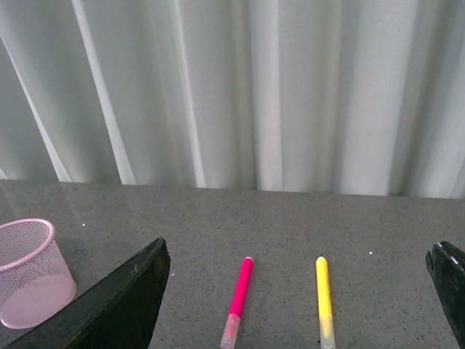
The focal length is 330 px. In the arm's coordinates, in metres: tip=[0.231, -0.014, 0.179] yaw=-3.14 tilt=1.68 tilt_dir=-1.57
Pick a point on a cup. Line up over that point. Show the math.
Cup: at (18, 270)
Spot straight below the gripper: below the picture
Error right in the picture ≈ -0.286 m
Error up in the picture ≈ 0.191 m
Picture right, in the arm's axes = (cos(yaw), sin(yaw)) = (cos(-3.14), sin(-3.14)) = (-1.000, -0.002)
Picture up, in the arm's axes = (-sin(yaw), cos(yaw)) = (0.002, -1.000)
Move = error right · picture right + error up · picture up = -0.286 · (-1.000, -0.002) + 0.191 · (0.002, -1.000) = (0.286, -0.190) m
Goal = tip + move = (0.231, -0.014) + (0.286, -0.190) = (0.517, -0.204) m
Distance to move = √(0.286² + (-0.190)²) = 0.343 m
Lined up before moving (within 0.02 m)? 0.343 ≥ 0.02, so no
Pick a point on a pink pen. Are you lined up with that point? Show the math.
Pink pen: at (238, 299)
Spot straight below the gripper: below the picture
Error right in the picture ≈ -0.053 m
Error up in the picture ≈ 0.224 m
Picture right, in the arm's axes = (cos(yaw), sin(yaw)) = (cos(-3.14), sin(-3.14)) = (-1.000, -0.002)
Picture up, in the arm's axes = (-sin(yaw), cos(yaw)) = (0.002, -1.000)
Move = error right · picture right + error up · picture up = -0.053 · (-1.000, -0.002) + 0.224 · (0.002, -1.000) = (0.053, -0.224) m
Goal = tip + move = (0.231, -0.014) + (0.053, -0.224) = (0.284, -0.238) m
Distance to move = √(0.053² + (-0.224)²) = 0.230 m
Lined up (within 0.02 m)? 0.230 ≥ 0.02, so no
